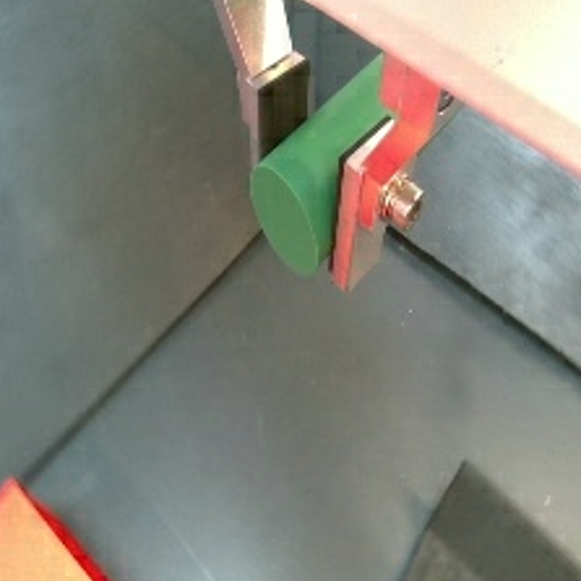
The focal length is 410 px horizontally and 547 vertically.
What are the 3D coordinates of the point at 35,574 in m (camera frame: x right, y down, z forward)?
(-0.124, 0.103, 0.192)

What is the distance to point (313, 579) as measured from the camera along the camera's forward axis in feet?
0.781

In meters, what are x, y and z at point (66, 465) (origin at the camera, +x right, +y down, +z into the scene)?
(-0.149, 0.087, 0.265)

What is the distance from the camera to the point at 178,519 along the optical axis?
0.252 metres

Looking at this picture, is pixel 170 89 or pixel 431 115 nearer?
pixel 431 115

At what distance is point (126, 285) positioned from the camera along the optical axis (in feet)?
0.949

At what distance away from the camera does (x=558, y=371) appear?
30.7 cm

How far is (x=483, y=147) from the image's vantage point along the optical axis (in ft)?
1.072

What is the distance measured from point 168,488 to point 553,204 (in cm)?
31.5

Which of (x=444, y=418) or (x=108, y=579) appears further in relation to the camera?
(x=444, y=418)

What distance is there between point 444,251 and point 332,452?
16.0cm

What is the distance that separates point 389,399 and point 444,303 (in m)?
0.085

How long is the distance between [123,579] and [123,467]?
5.2cm

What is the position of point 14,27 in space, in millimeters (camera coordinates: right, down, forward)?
(-169, -121, 249)

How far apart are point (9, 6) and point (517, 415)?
0.389m

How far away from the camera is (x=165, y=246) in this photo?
306 millimetres

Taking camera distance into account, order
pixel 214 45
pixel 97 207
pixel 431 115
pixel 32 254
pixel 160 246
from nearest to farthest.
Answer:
pixel 431 115
pixel 32 254
pixel 97 207
pixel 160 246
pixel 214 45

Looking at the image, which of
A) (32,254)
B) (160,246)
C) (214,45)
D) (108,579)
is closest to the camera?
(108,579)

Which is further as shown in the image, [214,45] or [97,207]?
[214,45]

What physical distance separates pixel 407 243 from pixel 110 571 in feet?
0.951

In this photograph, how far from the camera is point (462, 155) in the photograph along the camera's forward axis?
333 mm

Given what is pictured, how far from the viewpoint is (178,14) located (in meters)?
0.309

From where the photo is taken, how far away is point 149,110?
0.974 ft
